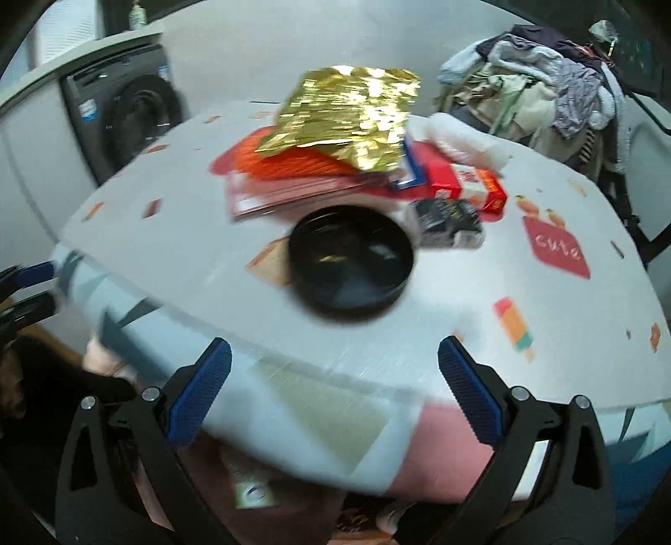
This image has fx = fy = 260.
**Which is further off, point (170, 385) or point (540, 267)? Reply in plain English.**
In terms of distance to the camera, between point (170, 385) and point (540, 267) the larger belongs to point (540, 267).

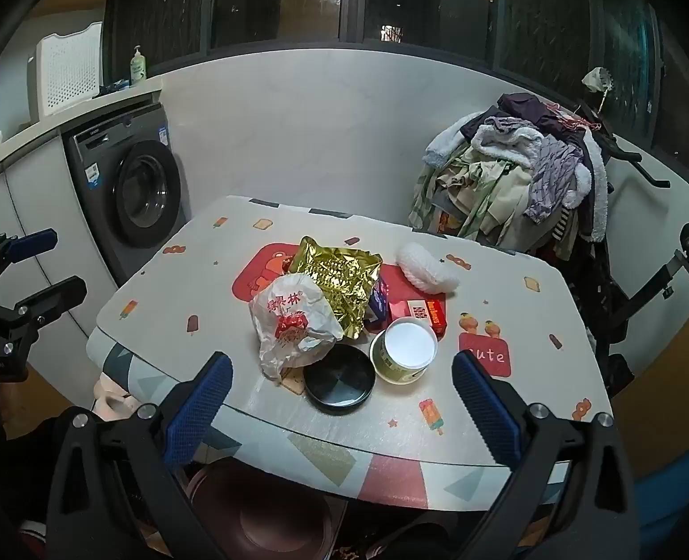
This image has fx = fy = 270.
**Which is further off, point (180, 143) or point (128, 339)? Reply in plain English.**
In terms of distance to the camera, between point (180, 143) and point (128, 339) the larger belongs to point (180, 143).

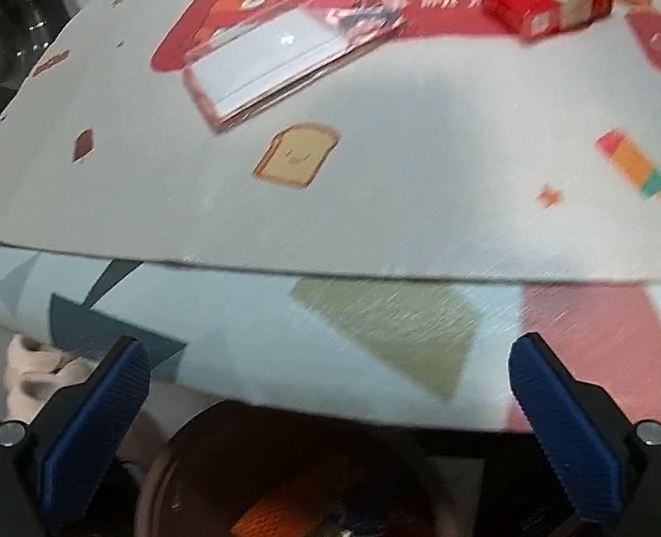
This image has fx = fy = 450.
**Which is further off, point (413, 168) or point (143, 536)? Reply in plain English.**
In terms of distance to the camera, between point (413, 168) and point (143, 536) the larger belongs to point (143, 536).

